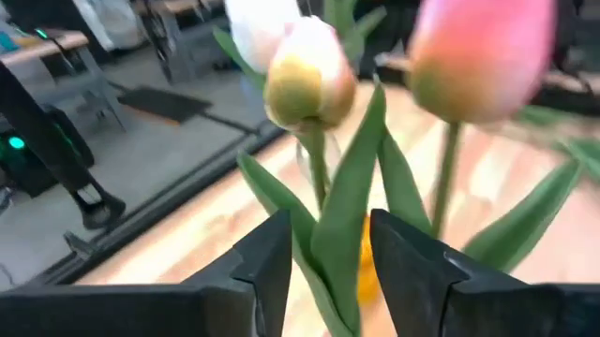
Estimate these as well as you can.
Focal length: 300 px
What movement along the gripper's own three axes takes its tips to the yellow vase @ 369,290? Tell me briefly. About 62 mm right, 179 mm down and 169 mm forward.
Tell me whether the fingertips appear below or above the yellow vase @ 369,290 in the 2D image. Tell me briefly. In the 2D image, the fingertips are above the yellow vase @ 369,290.
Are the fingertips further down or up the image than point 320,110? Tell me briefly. The fingertips are further down in the image.
